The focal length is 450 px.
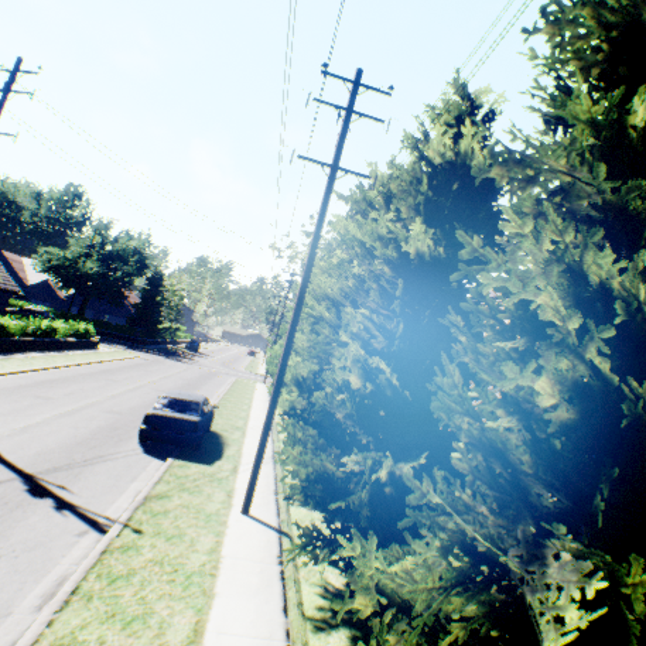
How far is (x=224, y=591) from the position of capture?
7.87m

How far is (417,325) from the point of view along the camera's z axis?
8.93 meters

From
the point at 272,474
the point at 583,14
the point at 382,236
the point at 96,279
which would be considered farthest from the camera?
the point at 96,279

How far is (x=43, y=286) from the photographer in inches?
2550

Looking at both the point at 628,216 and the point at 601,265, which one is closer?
the point at 601,265

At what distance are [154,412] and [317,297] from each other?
336 inches

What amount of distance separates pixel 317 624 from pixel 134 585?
2.89 metres

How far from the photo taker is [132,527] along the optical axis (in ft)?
30.6

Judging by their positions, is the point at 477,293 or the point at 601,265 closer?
the point at 601,265

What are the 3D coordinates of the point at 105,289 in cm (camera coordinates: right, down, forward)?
(-2628, -442, 5670)

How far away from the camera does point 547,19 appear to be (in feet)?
13.7

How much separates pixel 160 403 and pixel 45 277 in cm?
6348

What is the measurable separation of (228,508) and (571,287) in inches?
402

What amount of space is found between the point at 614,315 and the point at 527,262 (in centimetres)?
82

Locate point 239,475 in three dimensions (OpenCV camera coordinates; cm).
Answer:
(-242, 447, 1418)

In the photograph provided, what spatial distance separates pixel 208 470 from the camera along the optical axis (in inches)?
551

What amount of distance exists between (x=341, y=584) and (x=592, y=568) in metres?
7.10

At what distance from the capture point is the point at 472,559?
11.0 feet

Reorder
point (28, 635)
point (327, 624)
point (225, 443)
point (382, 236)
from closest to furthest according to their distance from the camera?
point (28, 635) → point (327, 624) → point (382, 236) → point (225, 443)

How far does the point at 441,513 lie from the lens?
441cm

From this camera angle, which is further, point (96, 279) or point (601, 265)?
point (96, 279)

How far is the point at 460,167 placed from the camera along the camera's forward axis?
8801mm

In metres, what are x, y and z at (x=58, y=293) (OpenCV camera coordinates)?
(-36.06, -4.43, 64.47)
